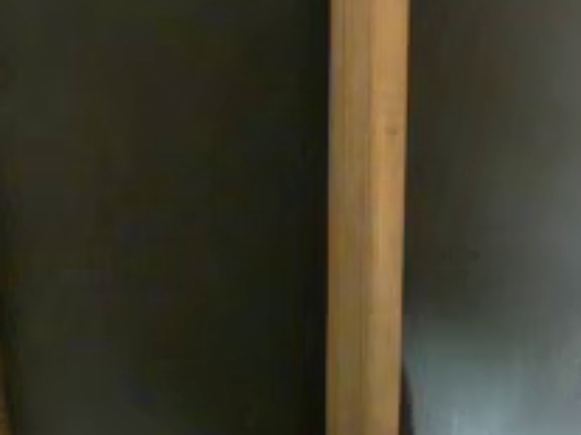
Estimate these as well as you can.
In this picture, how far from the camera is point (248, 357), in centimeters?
9.2 cm
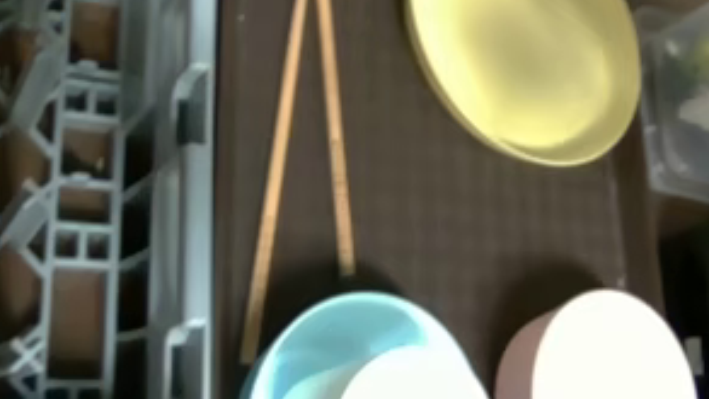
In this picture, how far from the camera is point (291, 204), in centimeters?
40.4 cm
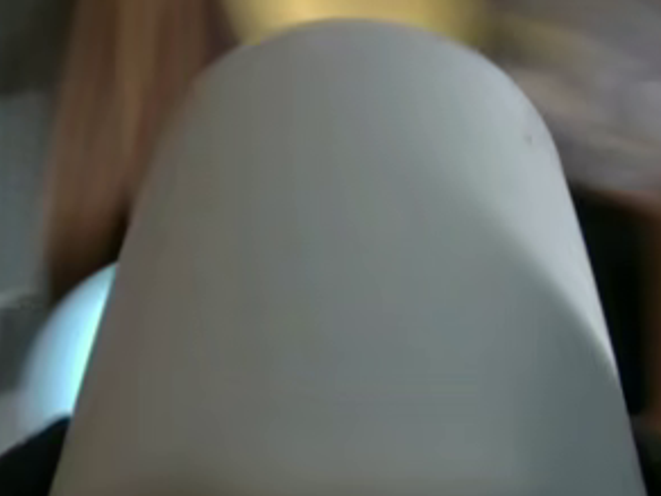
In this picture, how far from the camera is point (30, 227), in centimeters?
30.3 cm
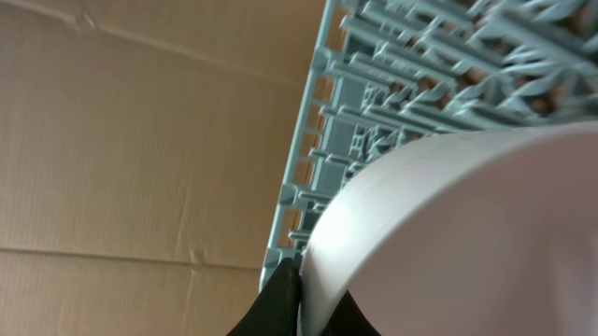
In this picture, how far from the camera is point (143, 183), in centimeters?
53.6 cm
